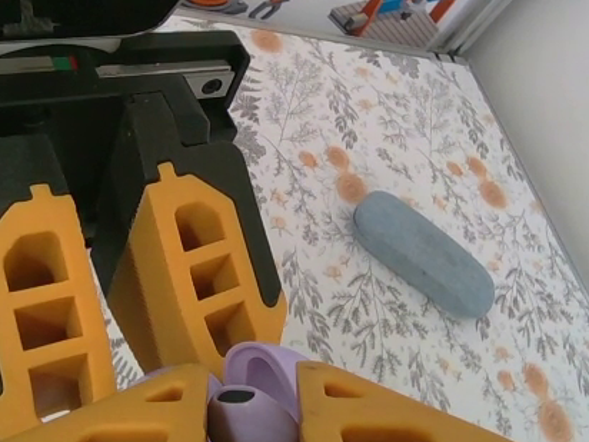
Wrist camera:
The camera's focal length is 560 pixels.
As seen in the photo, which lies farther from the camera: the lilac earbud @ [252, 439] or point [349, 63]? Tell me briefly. Point [349, 63], it's more distant.
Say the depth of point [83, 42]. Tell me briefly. Estimated at 12.5 cm.
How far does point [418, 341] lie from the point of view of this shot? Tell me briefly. Depth: 54.0 cm.
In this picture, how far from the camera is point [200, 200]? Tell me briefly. 12.3 cm.
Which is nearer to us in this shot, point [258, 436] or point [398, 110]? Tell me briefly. Point [258, 436] is nearer the lens.
